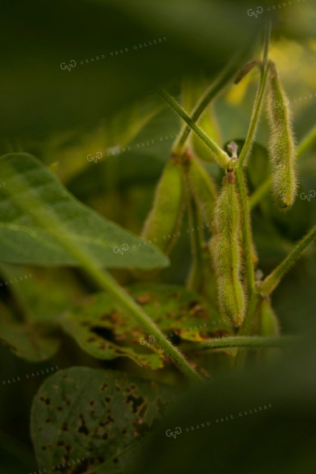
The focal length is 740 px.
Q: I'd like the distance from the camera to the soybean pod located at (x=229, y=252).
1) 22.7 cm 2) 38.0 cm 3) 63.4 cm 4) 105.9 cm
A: 1
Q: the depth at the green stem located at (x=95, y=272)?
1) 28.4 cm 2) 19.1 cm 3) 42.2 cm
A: 2
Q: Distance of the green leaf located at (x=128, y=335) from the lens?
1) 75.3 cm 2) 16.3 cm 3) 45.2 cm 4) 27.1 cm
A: 4
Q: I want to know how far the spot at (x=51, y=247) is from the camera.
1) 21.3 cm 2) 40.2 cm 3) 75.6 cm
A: 1
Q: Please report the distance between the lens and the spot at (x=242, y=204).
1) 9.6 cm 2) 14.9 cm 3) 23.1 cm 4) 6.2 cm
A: 3
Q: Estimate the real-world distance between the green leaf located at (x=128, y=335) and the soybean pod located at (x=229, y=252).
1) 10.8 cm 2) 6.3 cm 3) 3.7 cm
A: 2
